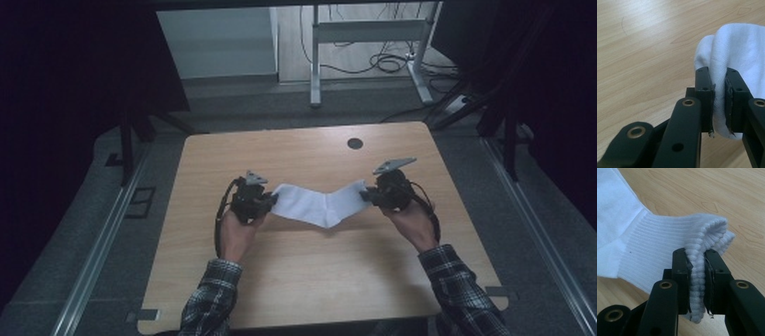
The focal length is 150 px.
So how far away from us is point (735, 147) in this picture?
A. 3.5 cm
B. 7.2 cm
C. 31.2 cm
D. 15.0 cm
D

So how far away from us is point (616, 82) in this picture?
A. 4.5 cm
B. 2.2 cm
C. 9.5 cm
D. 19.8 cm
D

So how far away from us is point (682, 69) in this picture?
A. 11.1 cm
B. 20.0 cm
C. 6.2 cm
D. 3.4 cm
B

